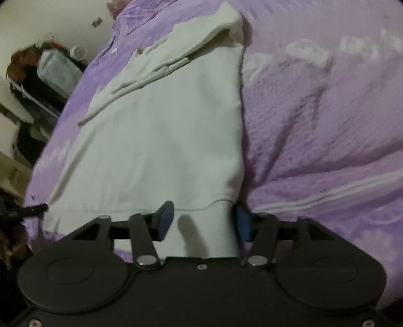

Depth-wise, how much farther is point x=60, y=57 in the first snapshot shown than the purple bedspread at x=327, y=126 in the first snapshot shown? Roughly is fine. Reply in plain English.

About 1.16m.

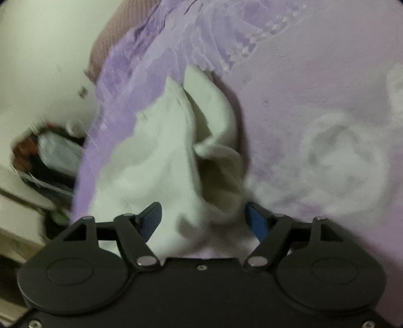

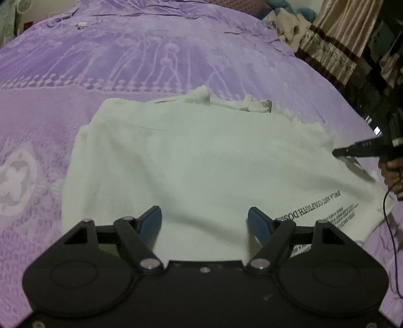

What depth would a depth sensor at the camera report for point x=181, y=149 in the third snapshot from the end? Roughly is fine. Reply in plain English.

0.20m or so.

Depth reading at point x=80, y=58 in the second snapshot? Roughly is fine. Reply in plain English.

1.66m from the camera.

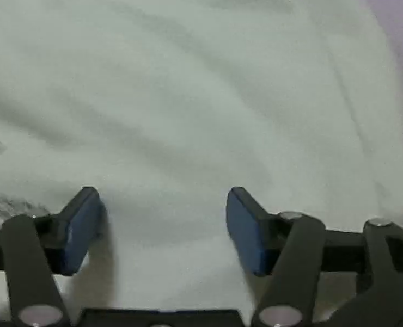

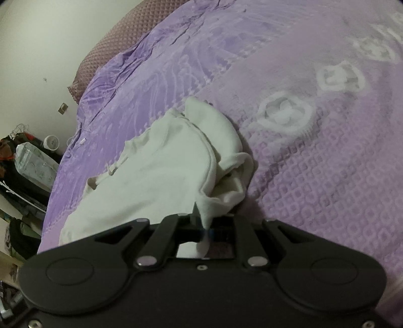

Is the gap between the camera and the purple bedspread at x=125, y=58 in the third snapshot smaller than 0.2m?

nope

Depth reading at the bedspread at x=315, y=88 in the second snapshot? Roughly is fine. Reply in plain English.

It's about 0.13m away.

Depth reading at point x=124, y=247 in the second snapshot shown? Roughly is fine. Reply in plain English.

0.06m.

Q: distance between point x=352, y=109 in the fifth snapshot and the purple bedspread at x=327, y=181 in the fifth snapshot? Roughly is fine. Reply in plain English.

About 0.09m, straight-line.

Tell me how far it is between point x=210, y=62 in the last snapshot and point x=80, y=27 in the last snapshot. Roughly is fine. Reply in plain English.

Around 2.17m.

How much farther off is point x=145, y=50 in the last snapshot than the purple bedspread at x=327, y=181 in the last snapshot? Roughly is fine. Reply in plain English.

1.12m.

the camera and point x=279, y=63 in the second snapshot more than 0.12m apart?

yep

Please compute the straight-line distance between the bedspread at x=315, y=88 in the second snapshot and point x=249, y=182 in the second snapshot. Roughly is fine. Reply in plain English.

Estimated: 0.10m.

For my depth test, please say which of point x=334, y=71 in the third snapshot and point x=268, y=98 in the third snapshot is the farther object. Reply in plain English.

Point x=334, y=71 in the third snapshot is further away.

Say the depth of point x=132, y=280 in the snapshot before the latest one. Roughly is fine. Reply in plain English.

I'd say 0.14m.

